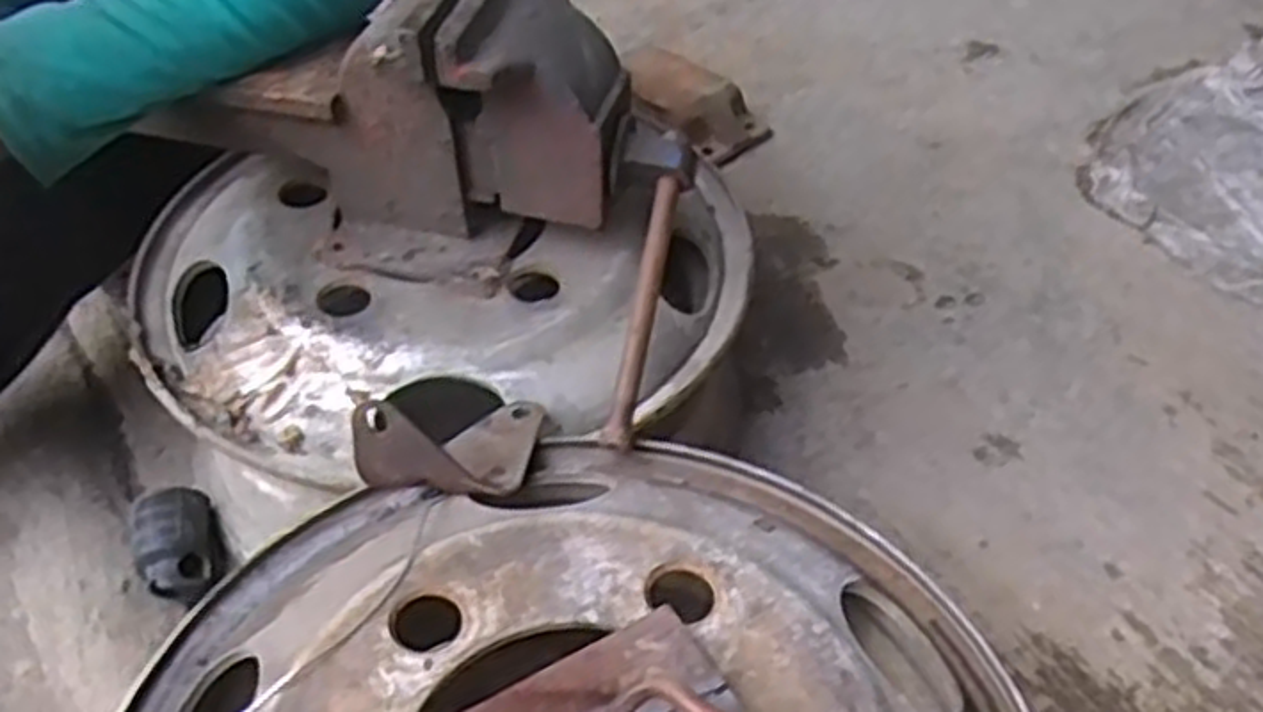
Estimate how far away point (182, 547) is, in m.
0.770
